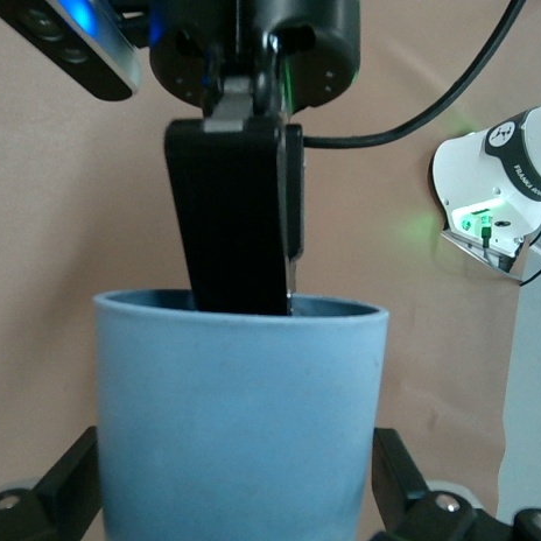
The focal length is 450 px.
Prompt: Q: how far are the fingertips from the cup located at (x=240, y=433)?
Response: 6.6cm.

